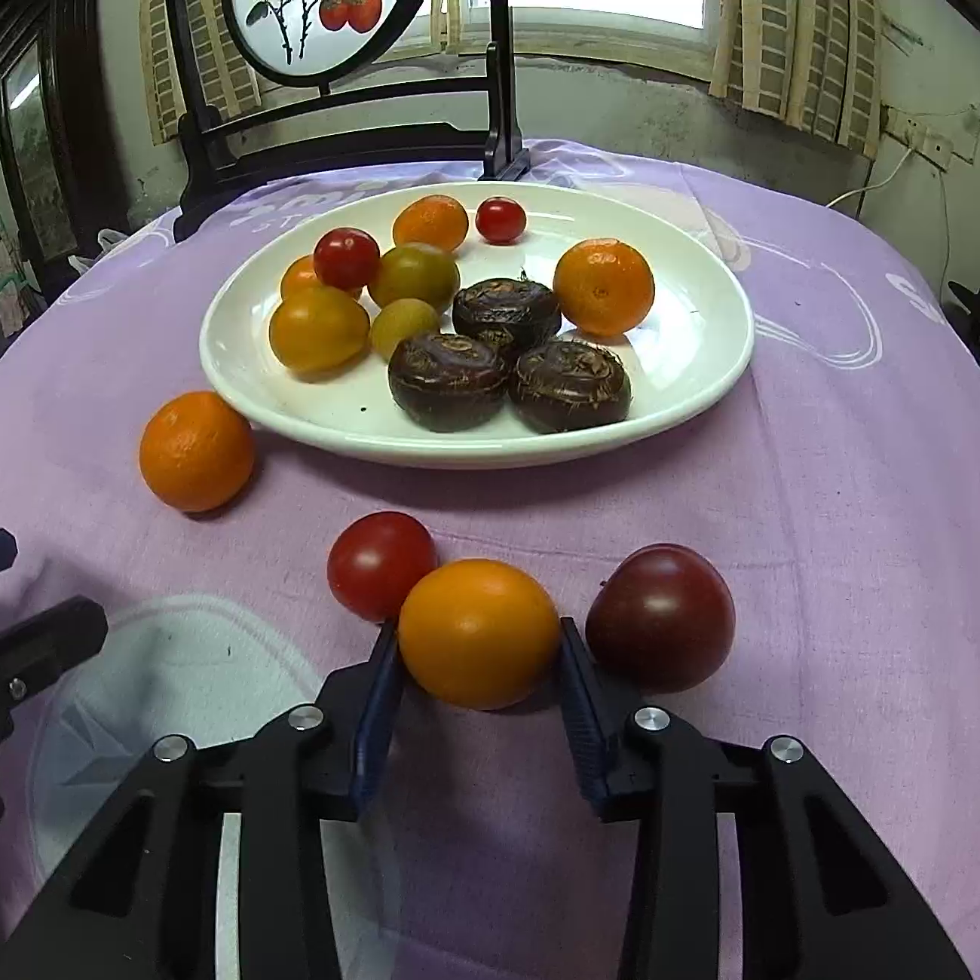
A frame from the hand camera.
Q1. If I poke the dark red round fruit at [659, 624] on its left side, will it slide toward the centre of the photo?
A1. No.

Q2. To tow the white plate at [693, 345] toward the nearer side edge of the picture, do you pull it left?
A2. No.

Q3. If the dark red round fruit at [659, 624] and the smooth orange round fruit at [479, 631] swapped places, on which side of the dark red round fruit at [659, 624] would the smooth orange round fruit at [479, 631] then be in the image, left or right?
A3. Right.

